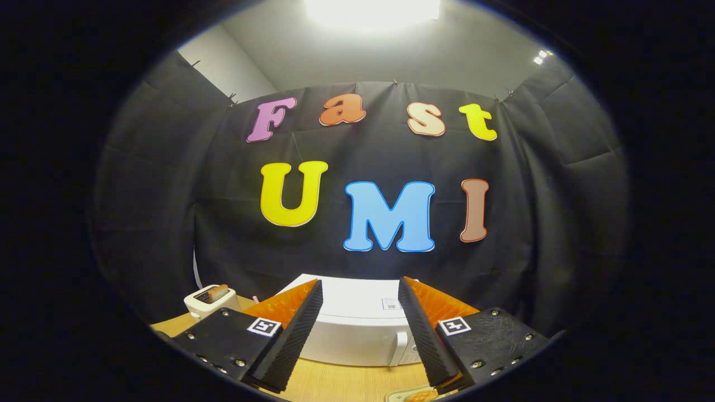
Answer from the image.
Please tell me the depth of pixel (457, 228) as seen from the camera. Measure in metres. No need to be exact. 0.67 m
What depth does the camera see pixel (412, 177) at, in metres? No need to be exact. 0.70 m
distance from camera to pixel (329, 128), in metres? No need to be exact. 0.77 m
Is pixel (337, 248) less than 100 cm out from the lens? yes
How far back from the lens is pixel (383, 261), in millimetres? 671 mm
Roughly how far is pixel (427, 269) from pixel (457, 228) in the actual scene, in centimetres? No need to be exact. 23 cm
